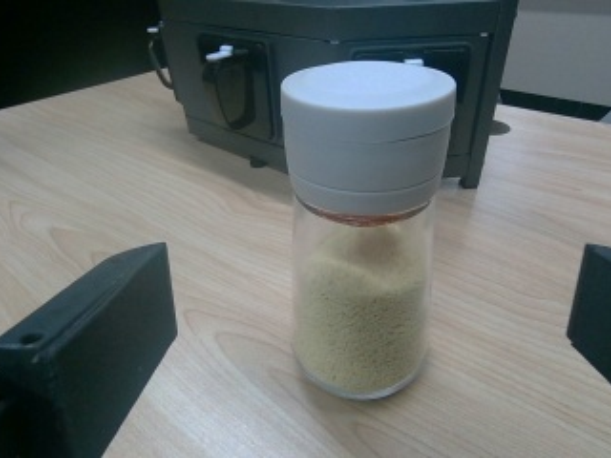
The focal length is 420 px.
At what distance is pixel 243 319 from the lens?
272mm

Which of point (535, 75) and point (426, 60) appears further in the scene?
point (535, 75)

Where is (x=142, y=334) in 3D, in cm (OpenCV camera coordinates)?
(-3.2, 2.1, 8.4)

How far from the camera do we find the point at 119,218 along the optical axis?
1.270ft

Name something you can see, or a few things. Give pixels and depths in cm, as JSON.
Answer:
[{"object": "white-capped spice jar", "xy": [361, 229], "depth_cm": 16.3}]

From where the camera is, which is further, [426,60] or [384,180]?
[426,60]

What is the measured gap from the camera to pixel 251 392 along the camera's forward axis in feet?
0.74

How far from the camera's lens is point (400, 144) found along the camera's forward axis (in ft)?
0.45

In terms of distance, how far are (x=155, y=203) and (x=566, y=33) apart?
62.32 inches

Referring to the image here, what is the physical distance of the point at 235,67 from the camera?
1.279 ft

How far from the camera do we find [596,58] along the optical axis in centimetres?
136.0

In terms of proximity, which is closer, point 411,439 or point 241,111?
point 411,439

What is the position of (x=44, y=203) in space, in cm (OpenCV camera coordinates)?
(-25.0, -2.5, 41.6)

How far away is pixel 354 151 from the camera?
141 mm

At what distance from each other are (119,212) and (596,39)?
1621 millimetres

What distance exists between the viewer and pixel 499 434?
19.6 cm

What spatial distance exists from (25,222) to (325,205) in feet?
1.13

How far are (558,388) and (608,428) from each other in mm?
27
